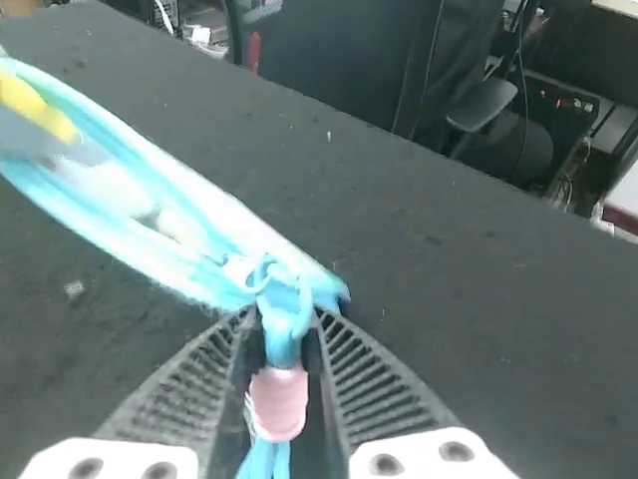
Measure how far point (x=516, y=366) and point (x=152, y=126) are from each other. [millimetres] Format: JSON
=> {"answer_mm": 368}
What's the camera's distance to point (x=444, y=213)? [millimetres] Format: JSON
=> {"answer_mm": 390}
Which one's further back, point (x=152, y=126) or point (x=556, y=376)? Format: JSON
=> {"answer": "point (x=152, y=126)"}
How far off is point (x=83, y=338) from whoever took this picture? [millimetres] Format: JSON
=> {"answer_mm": 275}
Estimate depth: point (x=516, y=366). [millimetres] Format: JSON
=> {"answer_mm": 298}
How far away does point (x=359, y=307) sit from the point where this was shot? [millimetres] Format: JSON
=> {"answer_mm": 315}
